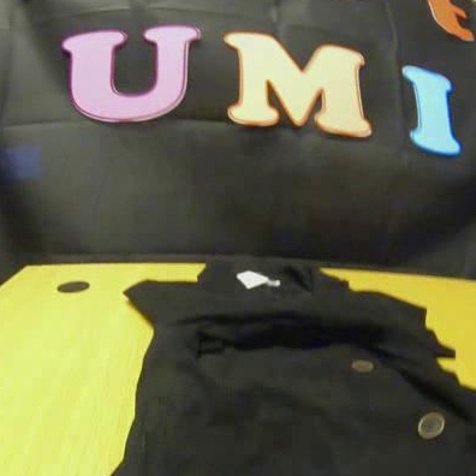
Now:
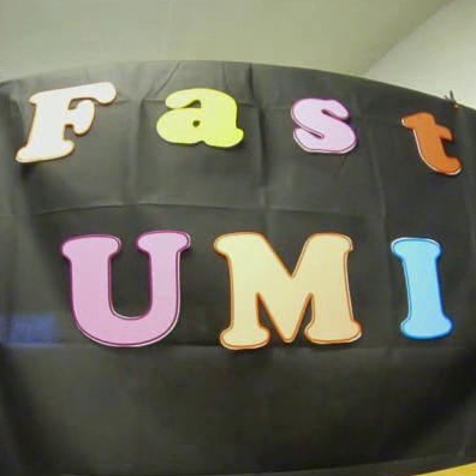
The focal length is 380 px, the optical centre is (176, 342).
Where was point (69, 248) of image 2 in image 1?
[70, 43]
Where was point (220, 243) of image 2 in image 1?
[230, 38]
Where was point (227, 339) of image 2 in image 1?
[235, 114]
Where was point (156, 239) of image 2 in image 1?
[165, 32]
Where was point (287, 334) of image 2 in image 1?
[297, 118]
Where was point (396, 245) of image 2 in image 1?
[407, 71]
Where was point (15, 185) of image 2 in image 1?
[14, 7]
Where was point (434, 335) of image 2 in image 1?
[443, 152]
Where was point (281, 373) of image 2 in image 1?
[289, 154]
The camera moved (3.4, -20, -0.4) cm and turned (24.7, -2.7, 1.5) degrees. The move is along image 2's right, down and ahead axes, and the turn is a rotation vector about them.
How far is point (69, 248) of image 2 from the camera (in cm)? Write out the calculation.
In image 1: (70, 43)
Lens distortion: too large to triangulate
Depth by eye ≈ 87.0 cm
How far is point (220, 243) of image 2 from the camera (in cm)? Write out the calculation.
In image 1: (230, 38)
Lens distortion: too large to triangulate
Depth by eye ≈ 83.4 cm
